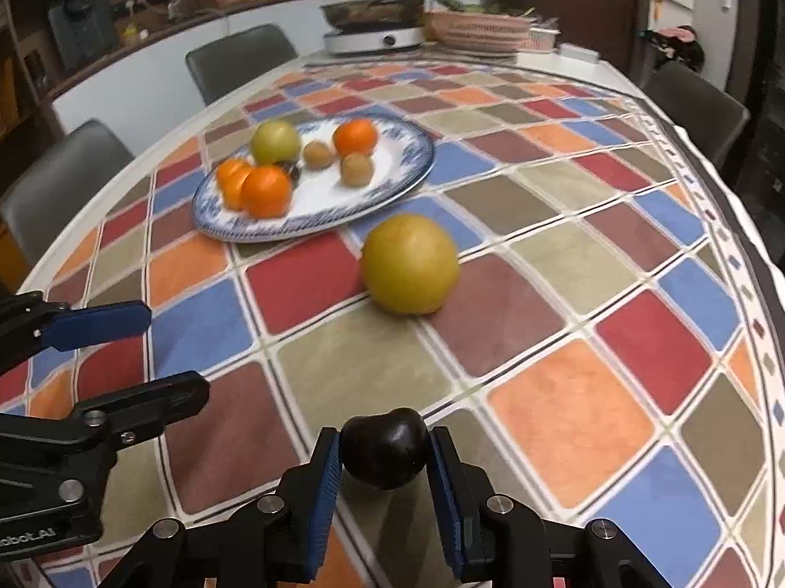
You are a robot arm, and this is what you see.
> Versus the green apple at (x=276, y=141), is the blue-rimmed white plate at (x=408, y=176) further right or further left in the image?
right
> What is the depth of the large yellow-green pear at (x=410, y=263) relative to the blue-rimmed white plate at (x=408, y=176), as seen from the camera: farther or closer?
closer
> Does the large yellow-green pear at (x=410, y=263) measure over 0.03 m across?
Yes.
